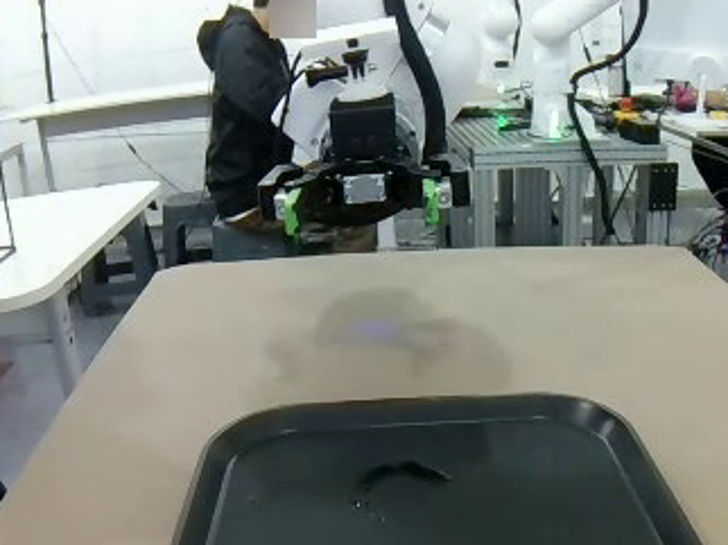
Looking at the surface at (64, 23) and the surface at (584, 191), the one further back is the surface at (64, 23).
Of the pair the surface at (308, 509) and the surface at (342, 191), the one farther out is the surface at (342, 191).
Comparing the surface at (247, 353) with the surface at (541, 258), the object at greater depth is the surface at (541, 258).
The surface at (57, 297) lies at roughly one hundred four centimetres from the camera.
